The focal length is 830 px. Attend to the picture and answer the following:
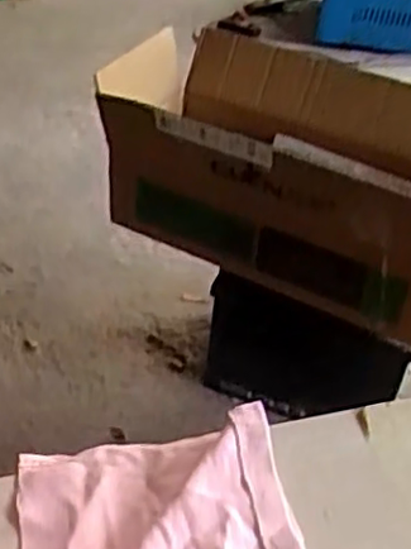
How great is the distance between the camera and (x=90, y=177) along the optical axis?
1275 mm

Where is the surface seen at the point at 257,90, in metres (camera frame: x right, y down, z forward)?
(0.056, -0.199, 0.949)

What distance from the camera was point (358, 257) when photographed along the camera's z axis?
794 mm

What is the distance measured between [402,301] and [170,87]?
35.6 cm

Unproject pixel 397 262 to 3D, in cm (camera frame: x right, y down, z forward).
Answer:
(17.4, -0.9, 77.4)

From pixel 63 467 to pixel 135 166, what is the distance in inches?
20.51

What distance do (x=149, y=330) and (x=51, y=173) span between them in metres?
0.334

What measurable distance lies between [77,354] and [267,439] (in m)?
0.659

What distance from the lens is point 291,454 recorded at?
40.5 centimetres

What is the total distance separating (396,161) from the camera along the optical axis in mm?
894

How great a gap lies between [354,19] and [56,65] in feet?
1.722

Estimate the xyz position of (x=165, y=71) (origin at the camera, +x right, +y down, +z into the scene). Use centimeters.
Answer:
(-4.5, -21.8, 93.3)

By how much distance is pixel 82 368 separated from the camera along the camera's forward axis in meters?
1.003

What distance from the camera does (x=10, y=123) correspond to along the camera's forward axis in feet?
4.525

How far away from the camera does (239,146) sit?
779 millimetres

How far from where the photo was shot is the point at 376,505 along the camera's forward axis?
384 mm

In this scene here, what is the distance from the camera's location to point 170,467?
0.390m

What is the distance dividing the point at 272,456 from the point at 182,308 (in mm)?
711
